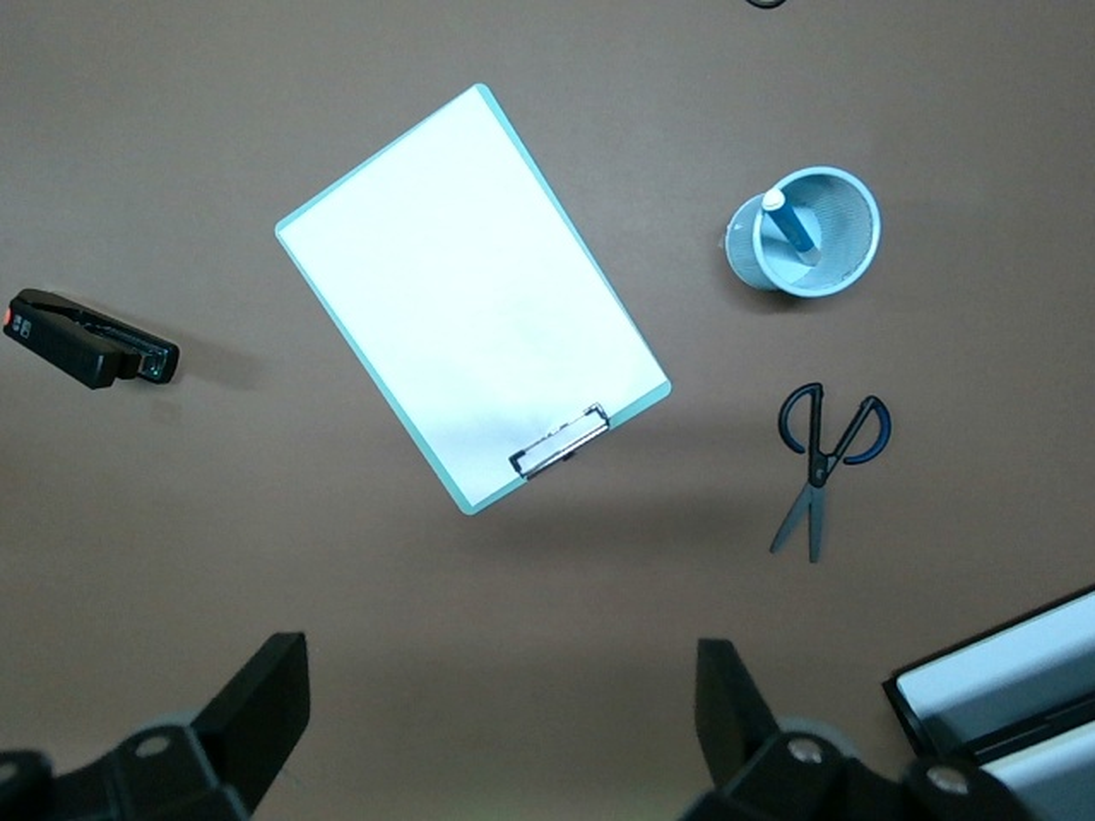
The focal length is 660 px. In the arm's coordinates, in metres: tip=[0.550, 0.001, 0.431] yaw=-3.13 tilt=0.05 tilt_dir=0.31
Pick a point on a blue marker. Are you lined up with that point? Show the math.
Blue marker: pixel (774, 204)
Going straight down, the gripper lands at: (556, 417)
Gap right in the picture ≈ 0.153 m
Gap up in the picture ≈ 0.161 m
Picture right, in the arm's axes = (cos(yaw), sin(yaw)) = (cos(-3.13), sin(-3.13)) = (-1.000, -0.012)
Picture up, in the arm's axes = (-sin(yaw), cos(yaw)) = (0.012, -1.000)
Move = gap right × picture right + gap up × picture up = 0.153 × (-1.000, -0.012) + 0.161 × (0.012, -1.000) = (-0.151, -0.163) m
Goal = tip + move = (0.550, 0.001) + (-0.151, -0.163) = (0.399, -0.162) m
Length of the move = √((-0.151)² + (-0.163)²) = 0.222 m
Lined up (within 0.02 m)? 0.222 ≥ 0.02, so no
